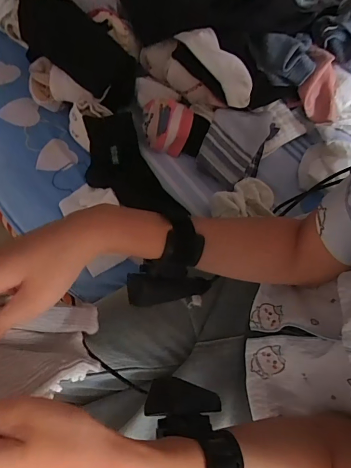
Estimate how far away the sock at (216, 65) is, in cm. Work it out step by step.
Endpoints: (187, 31), (246, 106)
Actual size ≈ 13.7 cm
Apparent size = √((246 − 187)² + (106 − 31)²) = 95 px
Focal length ≈ 360 px
Distance = focal length × actual size / apparent size = 360 × 13.7 / 95 = 51.9 cm
